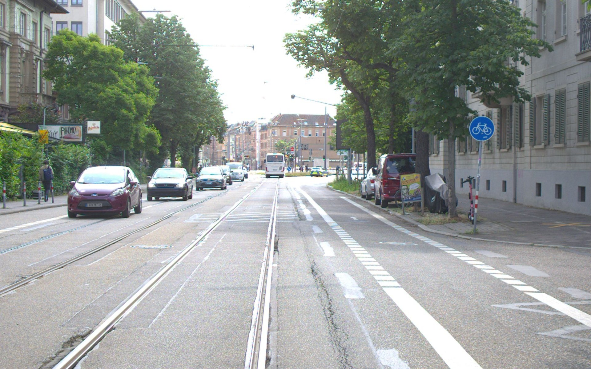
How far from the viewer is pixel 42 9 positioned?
70.9 m

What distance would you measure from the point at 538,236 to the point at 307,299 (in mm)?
13898

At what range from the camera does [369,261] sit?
55.0ft

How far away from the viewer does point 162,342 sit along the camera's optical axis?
898 centimetres

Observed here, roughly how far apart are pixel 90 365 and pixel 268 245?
39.4ft

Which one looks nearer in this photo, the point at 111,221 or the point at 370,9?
the point at 111,221

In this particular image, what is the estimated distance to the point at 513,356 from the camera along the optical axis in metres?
8.55

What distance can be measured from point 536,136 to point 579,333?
28.4 meters

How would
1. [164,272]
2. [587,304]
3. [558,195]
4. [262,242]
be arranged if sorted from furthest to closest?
[558,195] > [262,242] > [164,272] > [587,304]

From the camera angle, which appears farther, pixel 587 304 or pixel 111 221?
pixel 111 221

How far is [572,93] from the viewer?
32.9m

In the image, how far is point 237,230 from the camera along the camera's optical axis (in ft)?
79.4

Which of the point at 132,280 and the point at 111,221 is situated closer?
the point at 132,280

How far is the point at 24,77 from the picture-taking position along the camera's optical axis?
66.9 meters

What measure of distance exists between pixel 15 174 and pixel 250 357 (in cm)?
3601

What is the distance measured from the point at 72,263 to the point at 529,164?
26.8 m

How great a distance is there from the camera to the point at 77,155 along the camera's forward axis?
2096 inches

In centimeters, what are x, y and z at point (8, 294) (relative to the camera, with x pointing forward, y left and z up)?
(1227, 332, -132)

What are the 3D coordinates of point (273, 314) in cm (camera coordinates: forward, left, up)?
(1086, 21, -137)

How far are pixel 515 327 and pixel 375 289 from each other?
308 cm

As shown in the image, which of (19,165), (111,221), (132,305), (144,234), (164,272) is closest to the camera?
(132,305)

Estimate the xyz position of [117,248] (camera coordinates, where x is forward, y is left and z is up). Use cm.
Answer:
(1897, 316, -121)

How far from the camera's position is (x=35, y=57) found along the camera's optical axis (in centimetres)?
6976
